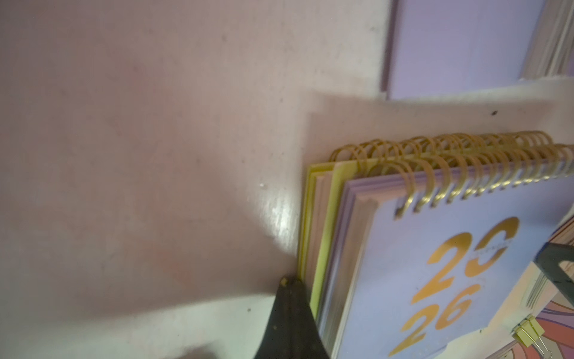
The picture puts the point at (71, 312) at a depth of 64 mm.
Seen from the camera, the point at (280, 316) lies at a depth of 70 mm.
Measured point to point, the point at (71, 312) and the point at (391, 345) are 145 mm apart.
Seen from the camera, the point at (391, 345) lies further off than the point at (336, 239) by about 38 mm.
